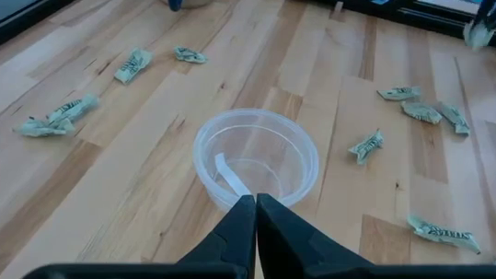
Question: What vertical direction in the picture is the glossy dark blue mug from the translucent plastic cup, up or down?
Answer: up

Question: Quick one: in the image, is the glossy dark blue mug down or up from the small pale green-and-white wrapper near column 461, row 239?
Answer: up

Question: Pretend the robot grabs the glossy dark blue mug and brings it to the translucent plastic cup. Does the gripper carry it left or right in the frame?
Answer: right

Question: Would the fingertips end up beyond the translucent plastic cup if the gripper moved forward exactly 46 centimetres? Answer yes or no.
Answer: yes

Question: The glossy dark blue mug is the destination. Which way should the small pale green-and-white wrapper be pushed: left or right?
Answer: left

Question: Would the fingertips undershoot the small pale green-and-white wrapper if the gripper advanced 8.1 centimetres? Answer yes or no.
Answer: yes

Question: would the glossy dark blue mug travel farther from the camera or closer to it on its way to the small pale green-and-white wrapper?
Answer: closer

